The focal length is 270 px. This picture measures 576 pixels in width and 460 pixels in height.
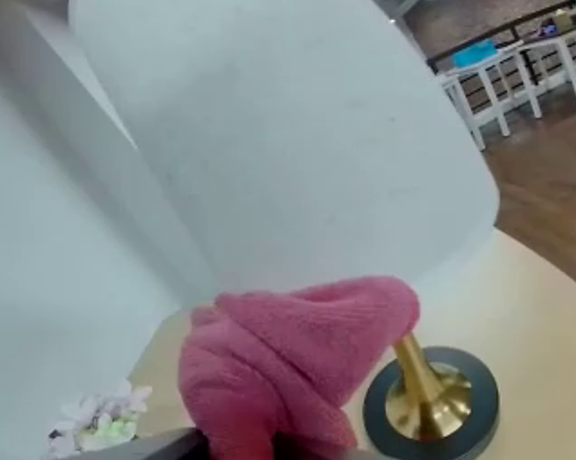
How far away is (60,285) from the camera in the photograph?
0.673m

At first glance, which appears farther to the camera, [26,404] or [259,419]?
[26,404]

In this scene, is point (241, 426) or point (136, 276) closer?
point (241, 426)

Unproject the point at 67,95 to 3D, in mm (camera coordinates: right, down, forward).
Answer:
(-970, -690, 1010)

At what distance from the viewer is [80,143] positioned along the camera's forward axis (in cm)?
108.1

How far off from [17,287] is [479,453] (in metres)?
1.000

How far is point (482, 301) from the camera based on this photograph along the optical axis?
30.0 centimetres

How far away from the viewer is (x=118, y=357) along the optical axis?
0.703 m

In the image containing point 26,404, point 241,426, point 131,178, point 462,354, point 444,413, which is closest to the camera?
point 241,426

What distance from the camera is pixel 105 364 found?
64.6cm

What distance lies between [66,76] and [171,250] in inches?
38.81

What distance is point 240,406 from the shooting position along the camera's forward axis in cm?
8.2

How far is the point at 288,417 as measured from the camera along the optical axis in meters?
0.086

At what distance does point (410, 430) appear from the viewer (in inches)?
7.43

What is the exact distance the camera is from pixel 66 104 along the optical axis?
1021 mm

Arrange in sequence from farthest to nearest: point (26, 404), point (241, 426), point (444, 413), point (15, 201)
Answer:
point (15, 201) > point (26, 404) > point (444, 413) > point (241, 426)

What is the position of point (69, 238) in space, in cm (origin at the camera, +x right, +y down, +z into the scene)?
(-78.3, -0.8, 81.2)

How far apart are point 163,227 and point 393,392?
121.6 cm

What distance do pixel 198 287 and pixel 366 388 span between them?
3.835ft

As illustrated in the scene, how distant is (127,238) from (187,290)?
39.0cm

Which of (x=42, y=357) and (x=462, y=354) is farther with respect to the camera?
(x=42, y=357)

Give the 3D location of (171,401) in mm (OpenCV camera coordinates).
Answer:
(-237, 346, 450)

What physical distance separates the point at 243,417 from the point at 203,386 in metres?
0.019
